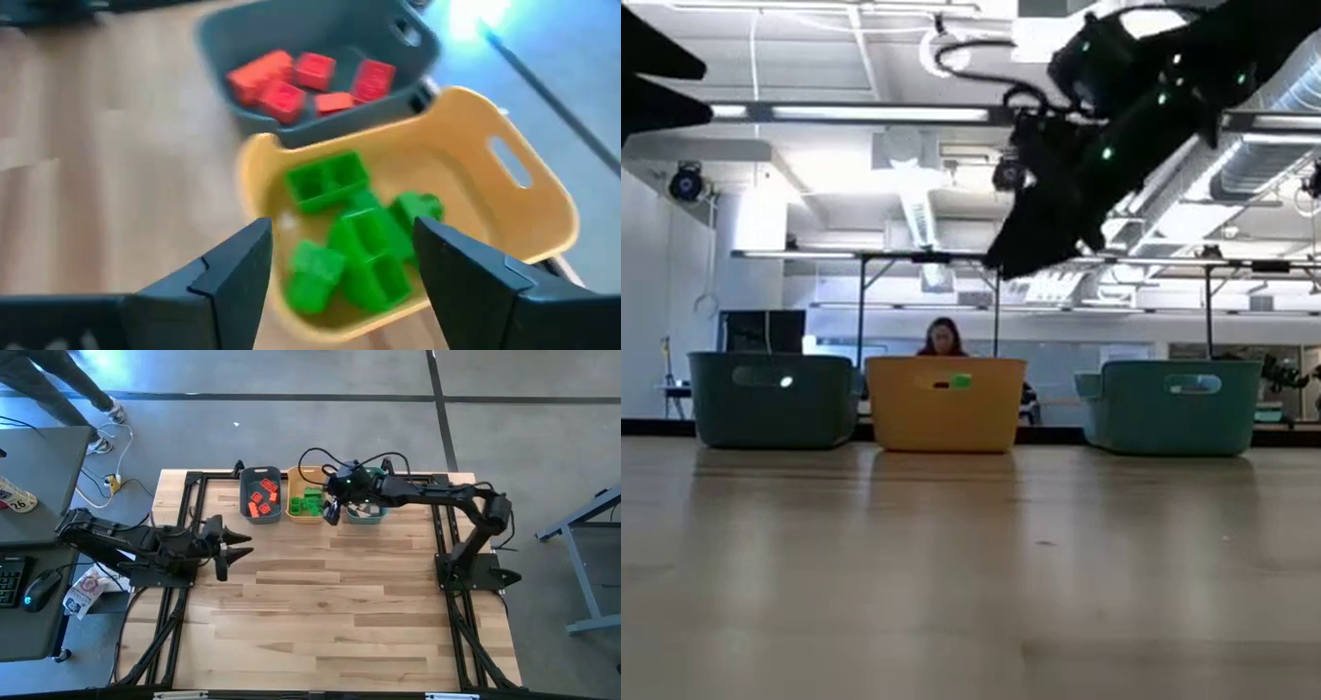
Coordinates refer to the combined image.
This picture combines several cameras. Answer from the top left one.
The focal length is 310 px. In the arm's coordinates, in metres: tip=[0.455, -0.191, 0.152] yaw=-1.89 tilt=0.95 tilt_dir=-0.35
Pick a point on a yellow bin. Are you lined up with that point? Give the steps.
Yellow bin: pixel (543, 210)
Spot straight below the gripper: (327, 297)
Offset right in the picture ≈ 0.154 m
Offset up in the picture ≈ 0.057 m
Picture right, in the arm's axes = (cos(yaw), sin(yaw)) = (cos(-1.89), sin(-1.89)) = (-0.314, -0.949)
Picture up, in the arm's axes = (-sin(yaw), cos(yaw)) = (0.949, -0.314)
Move = offset right × picture right + offset up × picture up = 0.154 × (-0.314, -0.949) + 0.057 × (0.949, -0.314) = (0.006, -0.164) m
New position = tip + move = (0.455, -0.191) + (0.006, -0.164) = (0.461, -0.355) m
Distance to move = √(0.006² + (-0.164)²) = 0.164 m
Lined up (within 0.02 m)? 0.164 ≥ 0.02, so no
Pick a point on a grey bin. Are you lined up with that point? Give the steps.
Grey bin: pixel (403, 39)
Spot straight below the gripper: (327, 297)
Offset right in the picture ≈ 0.083 m
Offset up in the picture ≈ 0.253 m
Picture right, in the arm's axes = (cos(yaw), sin(yaw)) = (cos(-1.89), sin(-1.89)) = (-0.314, -0.949)
Picture up, in the arm's axes = (-sin(yaw), cos(yaw)) = (0.949, -0.314)
Move = offset right × picture right + offset up × picture up = 0.083 × (-0.314, -0.949) + 0.253 × (0.949, -0.314) = (0.214, -0.158) m
New position = tip + move = (0.455, -0.191) + (0.214, -0.158) = (0.669, -0.349) m
Distance to move = √(0.214² + (-0.158)²) = 0.266 m
Lined up (within 0.02 m)? 0.266 ≥ 0.02, so no
